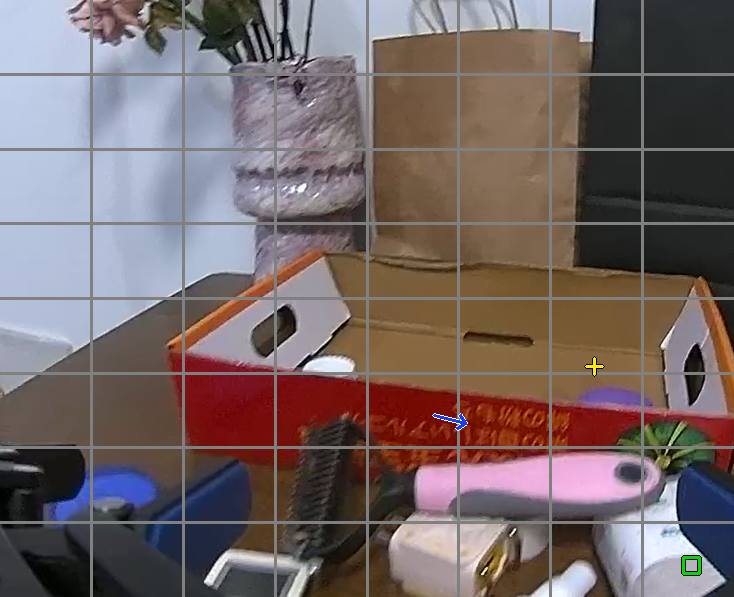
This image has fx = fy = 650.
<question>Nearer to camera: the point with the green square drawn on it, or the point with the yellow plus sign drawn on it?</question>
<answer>The point with the green square drawn on it.</answer>
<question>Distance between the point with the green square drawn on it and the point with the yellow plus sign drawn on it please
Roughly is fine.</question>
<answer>Approximately 280 millimetres.</answer>
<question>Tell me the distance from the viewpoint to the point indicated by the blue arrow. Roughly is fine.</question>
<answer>Approximately 326 millimetres.</answer>
